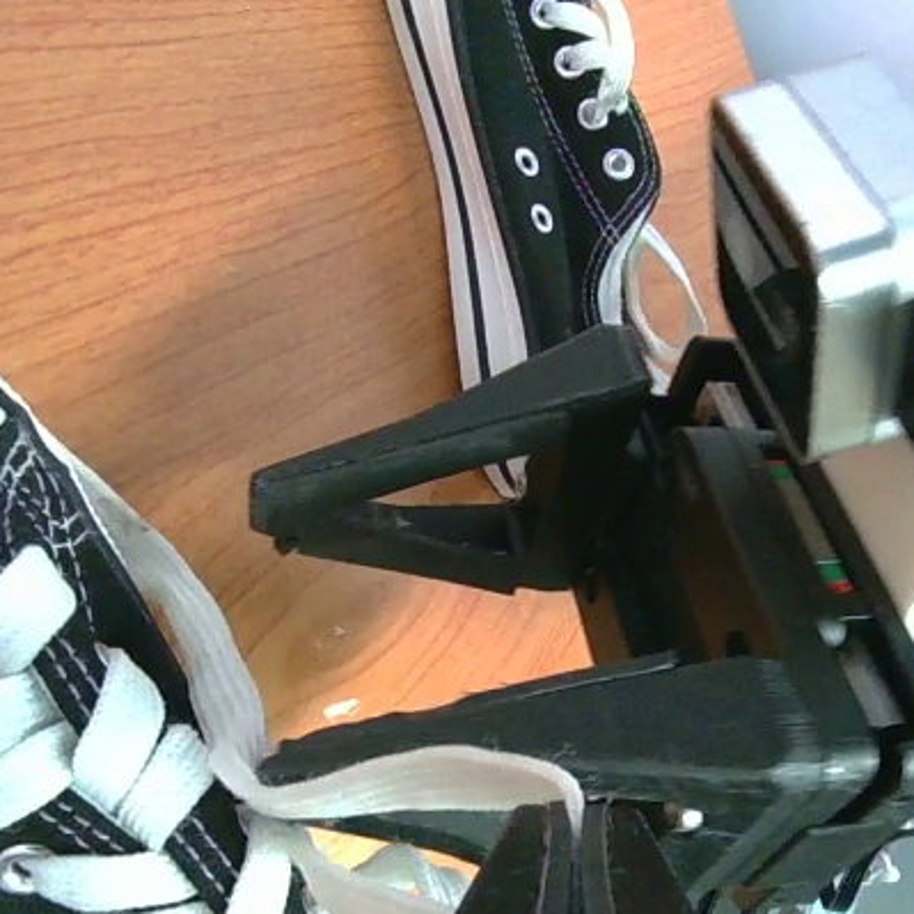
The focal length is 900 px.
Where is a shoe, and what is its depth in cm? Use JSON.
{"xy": [546, 166], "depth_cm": 27.3}
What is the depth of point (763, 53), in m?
0.59
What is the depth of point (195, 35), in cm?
21.8
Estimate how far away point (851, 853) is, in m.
0.15
